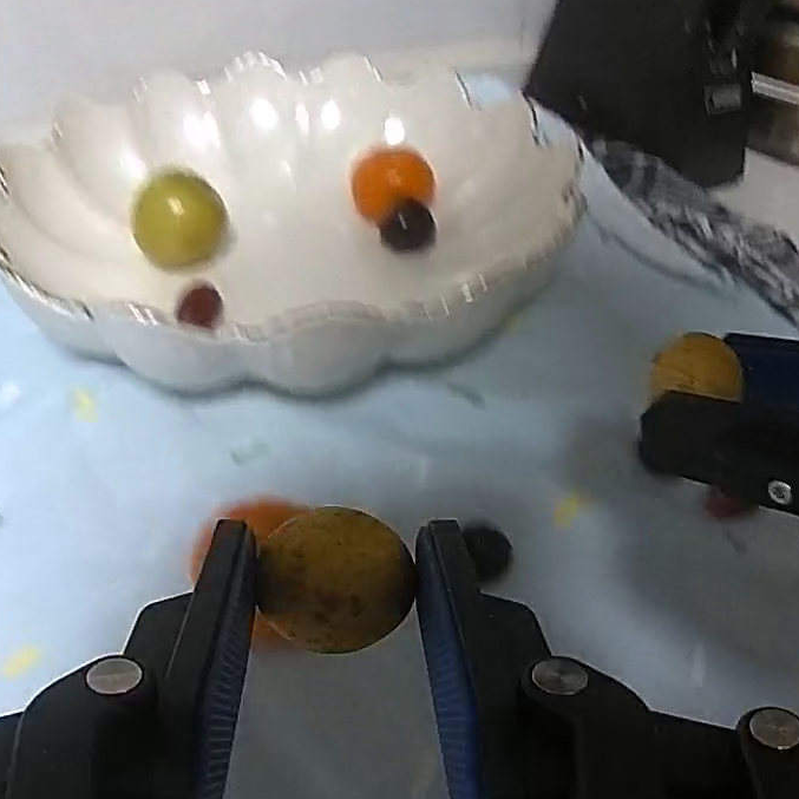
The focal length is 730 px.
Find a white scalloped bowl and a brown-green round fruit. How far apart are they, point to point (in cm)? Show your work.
White scalloped bowl: pixel (287, 195), depth ≈ 41.6 cm
Brown-green round fruit: pixel (333, 568), depth ≈ 11.3 cm
Offset across the image ≈ 13.1 cm
Depth offset = 41.6 - 11.3 = 30.3 cm
Straight-line distance = √(offset across the image² + depth offset²) = √(13.1² + 30.3²) = 33.0 cm
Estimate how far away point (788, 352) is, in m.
0.140
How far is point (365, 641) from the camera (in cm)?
11.6
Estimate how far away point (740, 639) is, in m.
0.198
